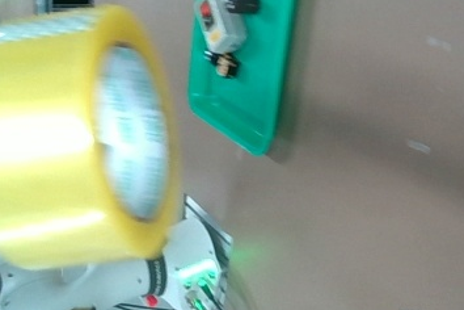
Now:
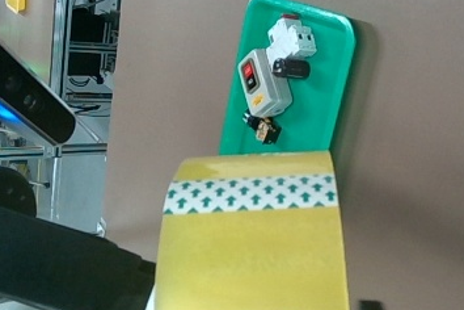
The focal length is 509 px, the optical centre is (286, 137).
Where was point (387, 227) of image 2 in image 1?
[334, 144]
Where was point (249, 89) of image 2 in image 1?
[207, 28]
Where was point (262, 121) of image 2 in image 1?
[222, 57]
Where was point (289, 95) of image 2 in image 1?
[244, 30]
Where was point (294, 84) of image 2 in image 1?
[248, 20]
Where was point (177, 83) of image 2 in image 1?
[149, 31]
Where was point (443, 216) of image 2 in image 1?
[378, 127]
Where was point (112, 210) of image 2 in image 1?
hidden
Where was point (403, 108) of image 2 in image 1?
[340, 31]
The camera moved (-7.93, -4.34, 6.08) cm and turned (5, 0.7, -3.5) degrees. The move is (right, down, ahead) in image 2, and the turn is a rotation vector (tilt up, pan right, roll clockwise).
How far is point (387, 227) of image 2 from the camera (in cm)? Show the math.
In image 1: (334, 144)
Lens distortion: small
With the camera's turn undone = (334, 144) rotated by (-5, -0.7, 3.5) degrees = (326, 191)
Disparity in x = 326 − 387 = -61 px
Pixels from centre = 326 − 286 = 40 px
Depth = (focal length × move right − pixels from centre × move ahead) ÷ disparity = (509 × (-7.93) − 40 × 6.08) ÷ (-61) = (-4036.37 − 243.2) ÷ (-61) = -4279.57 ÷ (-61) = 70.2 cm
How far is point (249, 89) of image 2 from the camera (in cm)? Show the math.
In image 1: (207, 28)
Lens distortion: small
With the camera's turn undone = (207, 28) rotated by (-5, -0.7, 3.5) degrees = (207, 69)
Disparity in x = 207 − 249 = -42 px
Pixels from centre = 207 − 286 = -79 px
Depth = (focal length × move right − pixels from centre × move ahead) ÷ disparity = (509 × (-7.93) − (-79) × 6.08) ÷ (-42) = (-4036.37 − (-480.32)) ÷ (-42) = -3556.05 ÷ (-42) = 84.7 cm
